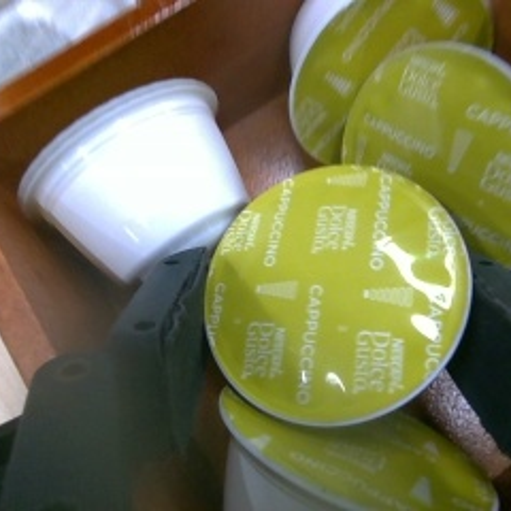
the yellow-green foil lid at 337,292 grasp width ... 4.3 centimeters
camera-to-yellow-green foil lid at 337,292 distance ... 7.5 centimeters
